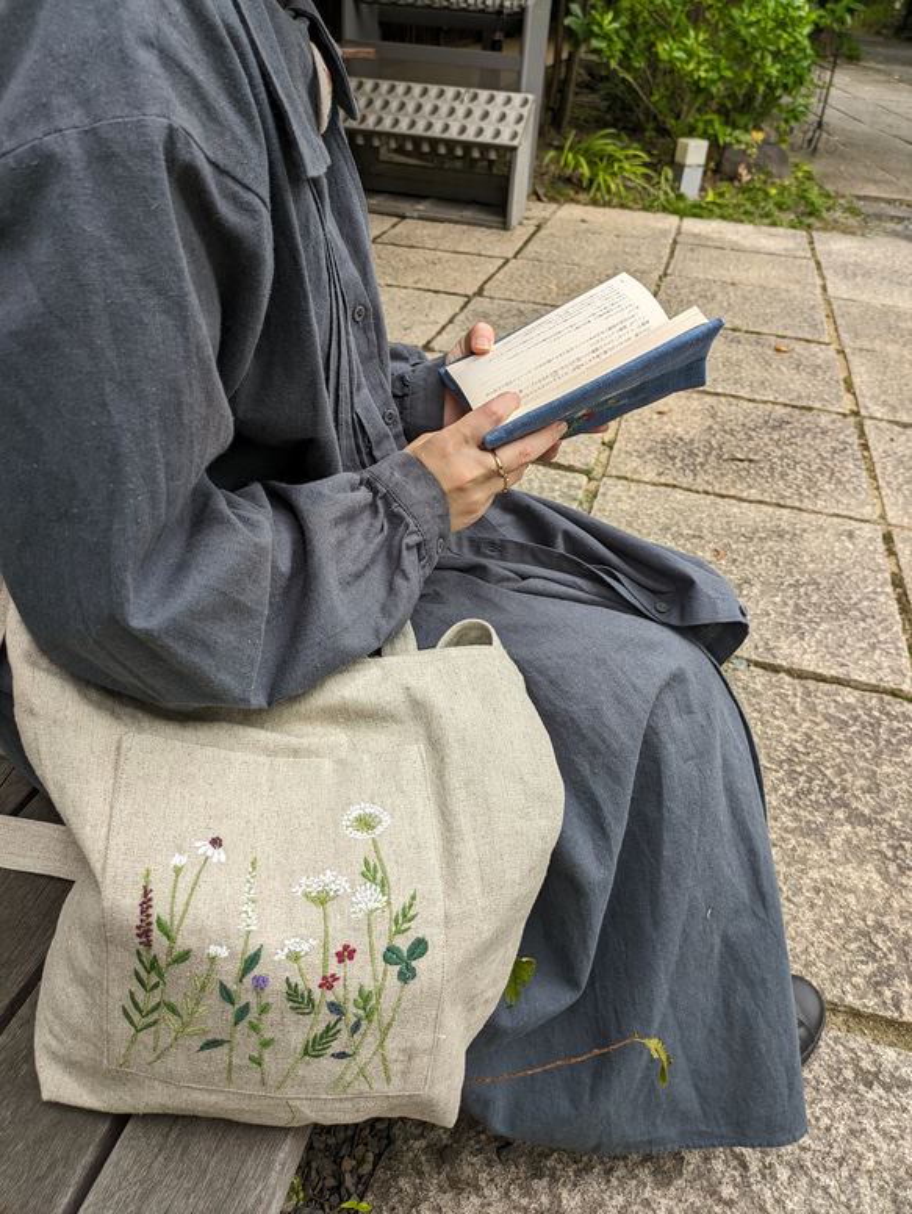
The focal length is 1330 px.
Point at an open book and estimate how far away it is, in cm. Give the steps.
Location: (587, 362)
Endpoints: (459, 393), (721, 324)
Size in the image = √((721 − 459)² + (393 − 324)²) = 271 px
True size ≈ 16.6 cm
Depth = focal length × true size ÷ size in the image = 1330 × 16.6 ÷ 271 = 81.5 cm
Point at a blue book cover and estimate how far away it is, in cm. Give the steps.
Location: (615, 388)
Endpoints: (487, 435), (721, 326)
Size in the image = √((721 − 487)² + (435 − 326)²) = 258 px
True size ≈ 15.3 cm
Depth = focal length × true size ÷ size in the image = 1330 × 15.3 ÷ 258 = 78.9 cm
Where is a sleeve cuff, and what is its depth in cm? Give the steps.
Location: (416, 499)
Endpoints: (391, 456), (443, 549)
Size in the image = √((443 − 391)² + (549 − 456)²) = 107 px
True size ≈ 6.0 cm
Depth = focal length × true size ÷ size in the image = 1330 × 6.0 ÷ 107 = 74.6 cm
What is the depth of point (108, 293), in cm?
57.1
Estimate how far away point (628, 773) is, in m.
0.747
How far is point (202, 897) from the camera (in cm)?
62.6
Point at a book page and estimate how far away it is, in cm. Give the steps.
Location: (562, 346)
Endpoints: (465, 395), (654, 299)
Size in the image = √((654 − 465)² + (395 − 299)²) = 212 px
True size ≈ 13.2 cm
Depth = focal length × true size ÷ size in the image = 1330 × 13.2 ÷ 212 = 82.8 cm
